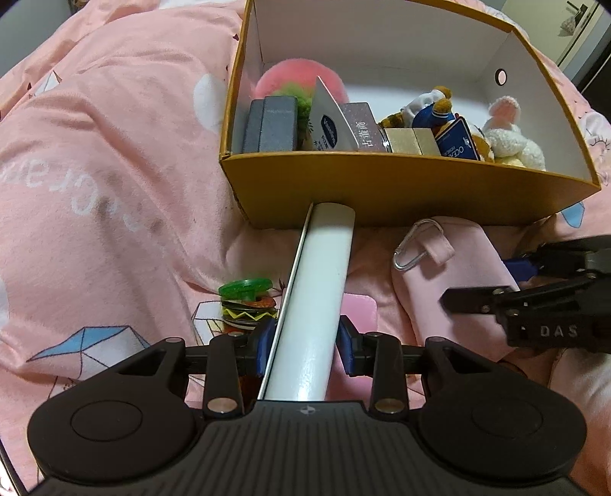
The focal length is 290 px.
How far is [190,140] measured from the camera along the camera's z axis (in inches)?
7.52

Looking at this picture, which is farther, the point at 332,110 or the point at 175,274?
the point at 175,274

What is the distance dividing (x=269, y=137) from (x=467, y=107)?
26.7 cm

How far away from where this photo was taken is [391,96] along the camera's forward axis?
0.276m

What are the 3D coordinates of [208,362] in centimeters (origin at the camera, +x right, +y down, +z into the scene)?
(-3.1, 3.4, 8.2)

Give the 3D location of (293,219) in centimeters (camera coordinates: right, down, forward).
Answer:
(-1.0, -2.6, 21.4)

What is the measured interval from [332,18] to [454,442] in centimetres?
33.8

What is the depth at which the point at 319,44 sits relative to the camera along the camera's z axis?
259mm

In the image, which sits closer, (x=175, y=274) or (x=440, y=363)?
(x=440, y=363)

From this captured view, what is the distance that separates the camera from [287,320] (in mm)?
131

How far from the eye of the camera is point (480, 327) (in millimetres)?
163

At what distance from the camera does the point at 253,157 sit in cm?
13.4

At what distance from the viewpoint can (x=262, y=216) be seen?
8.03 inches

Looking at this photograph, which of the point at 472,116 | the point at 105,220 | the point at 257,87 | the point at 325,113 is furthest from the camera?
the point at 472,116

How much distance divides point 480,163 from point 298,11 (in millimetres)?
236

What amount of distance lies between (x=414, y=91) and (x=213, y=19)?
0.280m

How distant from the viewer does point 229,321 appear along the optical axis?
0.617 feet

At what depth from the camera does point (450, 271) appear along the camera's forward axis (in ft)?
0.610

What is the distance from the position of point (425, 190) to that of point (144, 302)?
189 millimetres

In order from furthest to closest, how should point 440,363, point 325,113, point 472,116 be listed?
point 472,116 > point 325,113 > point 440,363

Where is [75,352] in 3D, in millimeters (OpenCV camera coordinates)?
(-112, 47, 97)

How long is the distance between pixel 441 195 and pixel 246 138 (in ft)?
0.453

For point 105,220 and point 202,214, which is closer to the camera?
point 105,220
